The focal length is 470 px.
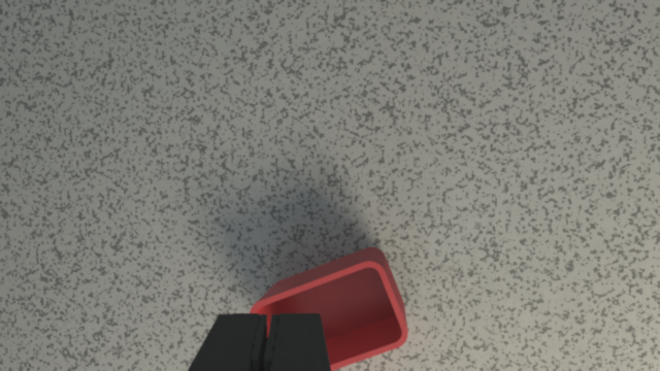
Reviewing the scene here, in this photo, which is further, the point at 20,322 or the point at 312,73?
the point at 20,322

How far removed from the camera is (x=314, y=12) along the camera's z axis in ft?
1.222

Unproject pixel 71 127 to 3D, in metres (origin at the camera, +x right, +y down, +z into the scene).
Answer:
(-0.218, -0.049, 0.399)

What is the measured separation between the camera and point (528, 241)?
1.176 feet

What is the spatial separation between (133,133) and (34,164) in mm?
93

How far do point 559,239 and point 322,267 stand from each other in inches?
7.07

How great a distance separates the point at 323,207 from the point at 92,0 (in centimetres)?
25.8

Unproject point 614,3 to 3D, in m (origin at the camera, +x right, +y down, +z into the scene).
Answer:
(0.208, -0.133, 0.347)

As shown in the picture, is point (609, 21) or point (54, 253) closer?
point (609, 21)

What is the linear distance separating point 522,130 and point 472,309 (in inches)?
5.58

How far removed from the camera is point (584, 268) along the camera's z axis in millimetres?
354

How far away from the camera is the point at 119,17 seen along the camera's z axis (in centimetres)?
39.2

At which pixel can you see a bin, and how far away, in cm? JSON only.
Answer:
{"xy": [345, 305], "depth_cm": 37.3}

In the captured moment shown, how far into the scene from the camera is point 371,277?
0.370 meters

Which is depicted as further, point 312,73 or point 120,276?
point 120,276

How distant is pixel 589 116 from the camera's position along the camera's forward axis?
0.351 metres

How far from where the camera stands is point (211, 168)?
38.6cm

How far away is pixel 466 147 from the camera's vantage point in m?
0.362
